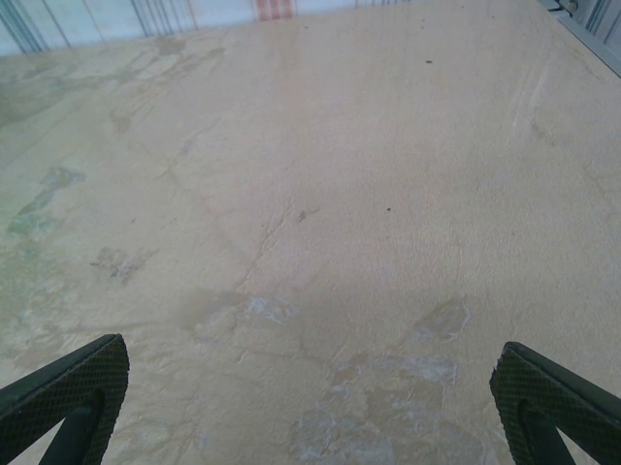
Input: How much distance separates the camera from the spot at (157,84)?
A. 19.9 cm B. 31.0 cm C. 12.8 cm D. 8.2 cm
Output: B. 31.0 cm
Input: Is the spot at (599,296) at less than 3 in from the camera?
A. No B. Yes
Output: A. No
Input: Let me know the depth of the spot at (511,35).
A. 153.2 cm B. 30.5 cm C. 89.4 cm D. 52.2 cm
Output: B. 30.5 cm
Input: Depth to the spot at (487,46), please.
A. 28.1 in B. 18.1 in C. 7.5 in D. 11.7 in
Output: D. 11.7 in
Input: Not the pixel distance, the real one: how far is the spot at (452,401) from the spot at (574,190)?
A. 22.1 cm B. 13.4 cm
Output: B. 13.4 cm
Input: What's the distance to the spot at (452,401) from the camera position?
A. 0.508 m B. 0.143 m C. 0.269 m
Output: B. 0.143 m
